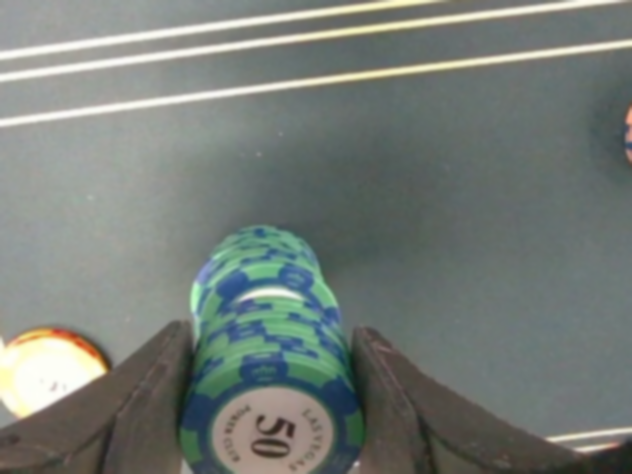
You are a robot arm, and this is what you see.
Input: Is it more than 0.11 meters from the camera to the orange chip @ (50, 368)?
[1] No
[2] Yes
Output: [2] Yes
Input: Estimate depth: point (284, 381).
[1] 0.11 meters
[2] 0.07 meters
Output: [1] 0.11 meters
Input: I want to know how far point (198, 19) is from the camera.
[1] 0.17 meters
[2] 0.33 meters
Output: [1] 0.17 meters
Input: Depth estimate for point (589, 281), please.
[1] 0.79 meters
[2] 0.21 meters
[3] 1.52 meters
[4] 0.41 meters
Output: [2] 0.21 meters
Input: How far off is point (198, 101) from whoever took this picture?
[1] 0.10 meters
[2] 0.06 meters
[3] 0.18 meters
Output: [3] 0.18 meters
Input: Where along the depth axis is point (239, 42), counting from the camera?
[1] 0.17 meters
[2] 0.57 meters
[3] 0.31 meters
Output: [1] 0.17 meters
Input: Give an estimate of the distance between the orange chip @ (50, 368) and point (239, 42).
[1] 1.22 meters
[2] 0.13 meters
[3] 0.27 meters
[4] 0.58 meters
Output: [2] 0.13 meters
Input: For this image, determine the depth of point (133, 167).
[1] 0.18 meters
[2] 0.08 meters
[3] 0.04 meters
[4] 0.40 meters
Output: [1] 0.18 meters
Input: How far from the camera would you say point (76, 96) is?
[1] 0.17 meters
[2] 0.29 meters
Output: [1] 0.17 meters
